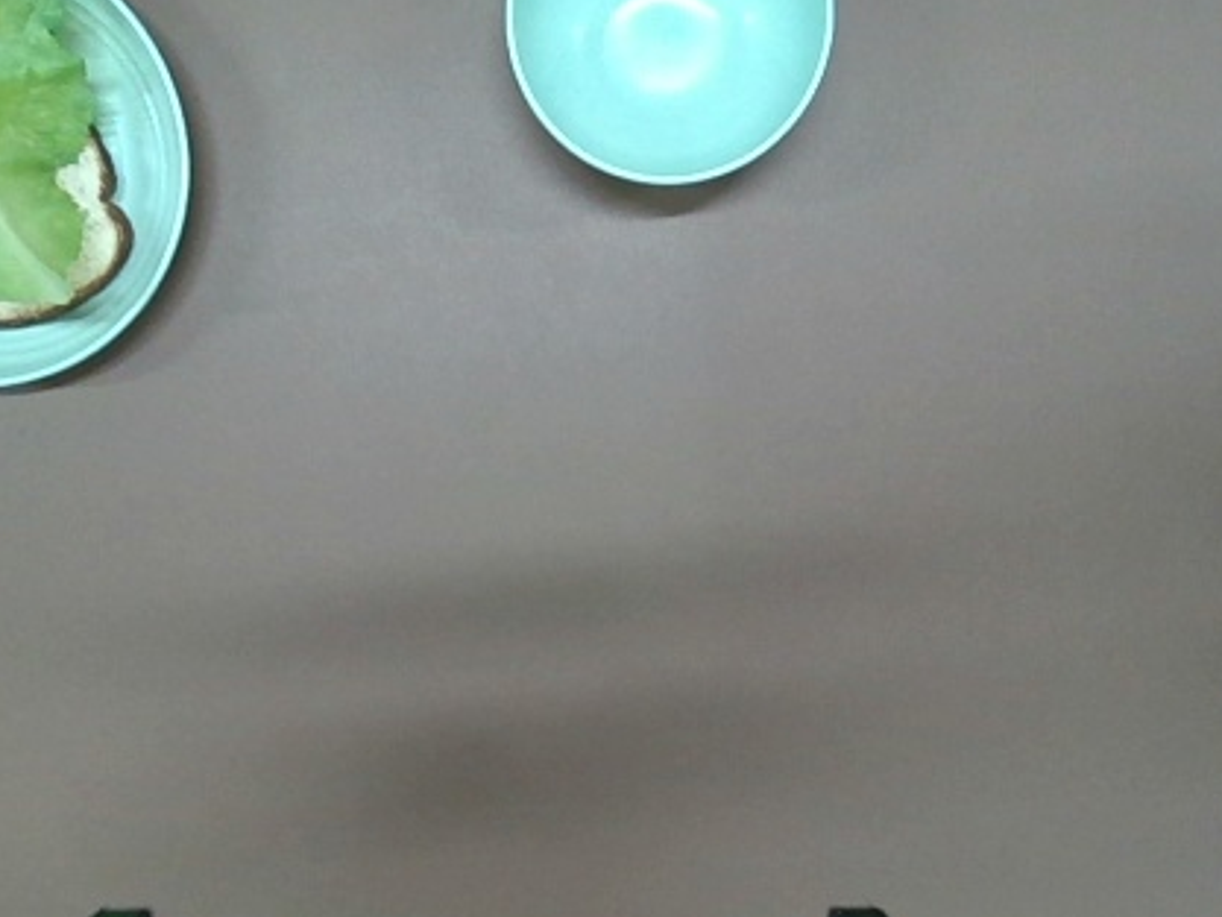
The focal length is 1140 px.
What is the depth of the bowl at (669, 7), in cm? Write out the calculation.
Real size ≈ 13.6 cm
Opposite edges: (505, 14), (833, 14)
Size in the image = 833 - 505 = 328 px
Depth = focal length × real size / size in the image = 1140 × 13.6 / 328 = 47.3 cm
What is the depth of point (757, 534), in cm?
54.8
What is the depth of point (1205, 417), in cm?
54.3
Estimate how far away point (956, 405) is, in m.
0.540
